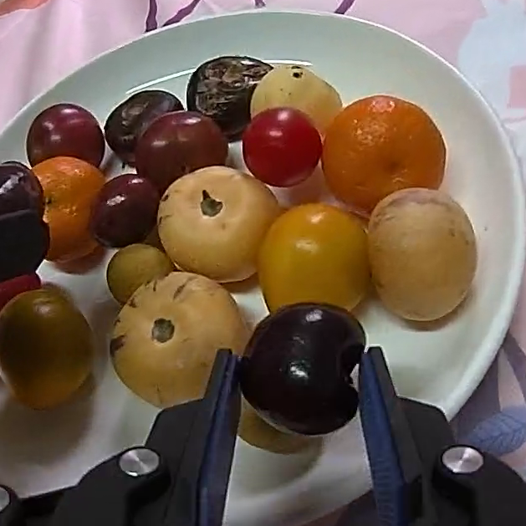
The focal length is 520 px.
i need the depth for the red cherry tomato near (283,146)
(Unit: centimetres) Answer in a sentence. The camera is separated from the red cherry tomato near (283,146) by 18.3 cm.
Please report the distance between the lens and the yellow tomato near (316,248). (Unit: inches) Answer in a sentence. The depth of the yellow tomato near (316,248) is 6.2 in.
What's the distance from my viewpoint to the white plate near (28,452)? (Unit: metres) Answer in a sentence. The depth of the white plate near (28,452) is 0.151 m.
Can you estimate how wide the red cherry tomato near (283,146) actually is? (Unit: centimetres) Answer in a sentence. For the red cherry tomato near (283,146), the width is 2.9 cm.
